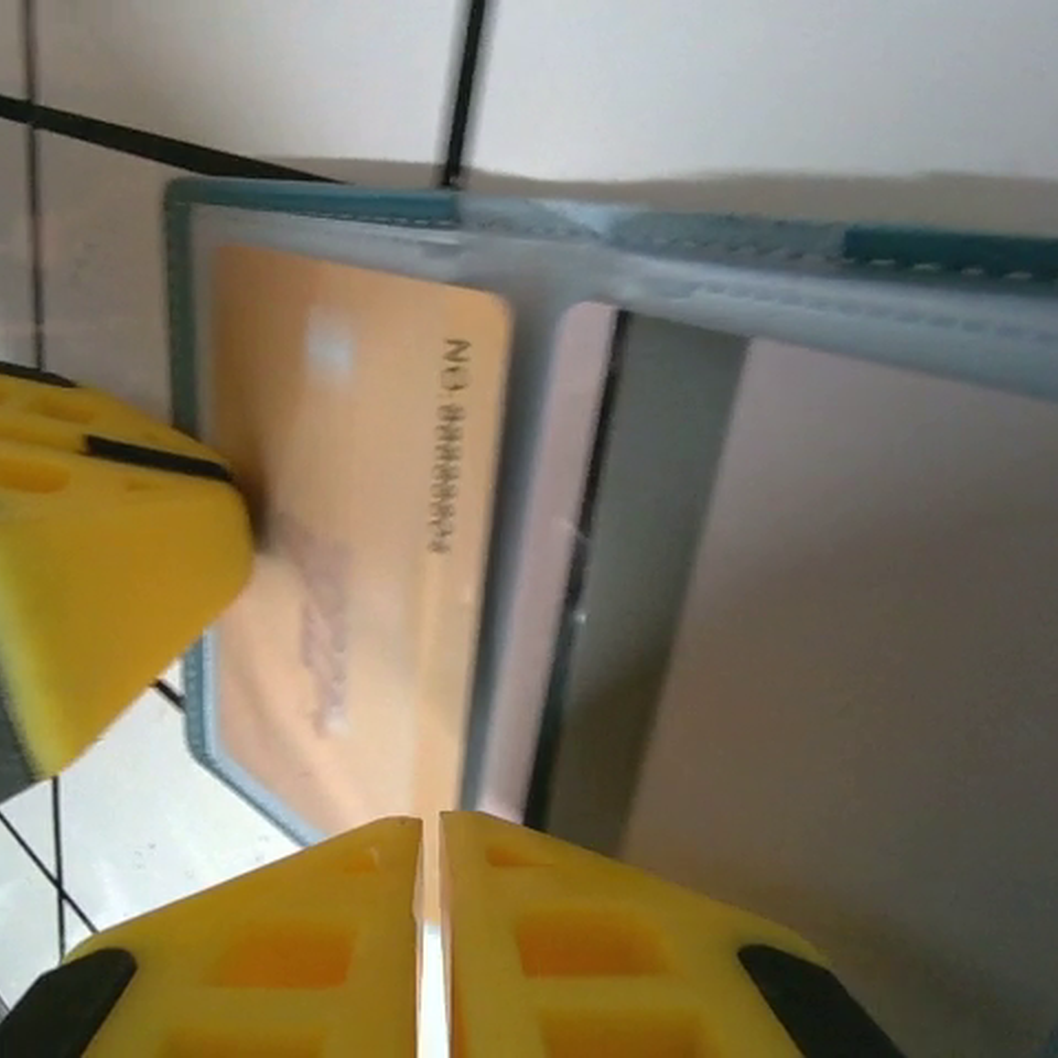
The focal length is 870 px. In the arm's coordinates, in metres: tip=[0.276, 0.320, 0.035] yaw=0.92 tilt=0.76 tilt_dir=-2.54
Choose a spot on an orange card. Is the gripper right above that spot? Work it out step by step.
Orange card: at (338, 441)
Going straight down, the gripper lands at: (553, 776)
Error right in the picture ≈ -0.032 m
Error up in the picture ≈ 0.041 m
Picture right, in the arm's axes = (cos(yaw), sin(yaw)) = (cos(0.92), sin(0.92)) = (0.606, 0.796)
Picture up, in the arm's axes = (-sin(yaw), cos(yaw)) = (-0.796, 0.606)
Move = error right * picture right + error up * picture up = -0.032 * (0.606, 0.796) + 0.041 * (-0.796, 0.606) = (-0.052, -0.001) m
Target = tip + move = (0.276, 0.320) + (-0.052, -0.001) = (0.224, 0.319) m
Length of the move = sqrt((-0.052)^2 + (-0.001)^2) = 0.052 m
Lined up (within 0.02 m)? 0.052 >= 0.02, so no
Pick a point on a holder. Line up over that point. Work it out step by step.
Holder: at (944, 287)
Going straight down, the gripper lands at: (553, 776)
Error right in the picture ≈ 0.037 m
Error up in the picture ≈ 0.058 m
Picture right, in the arm's axes = (cos(yaw), sin(yaw)) = (cos(0.92), sin(0.92)) = (0.606, 0.796)
Picture up, in the arm's axes = (-sin(yaw), cos(yaw)) = (-0.796, 0.606)
Move = error right * picture right + error up * picture up = 0.037 * (0.606, 0.796) + 0.058 * (-0.796, 0.606) = (-0.024, 0.065) m
Target = tip + move = (0.276, 0.320) + (-0.024, 0.065) = (0.252, 0.385) m
Length of the move = sqrt((-0.024)^2 + 0.065^2) = 0.069 m
Lined up already (within 0.02 m)? 0.069 >= 0.02, so no
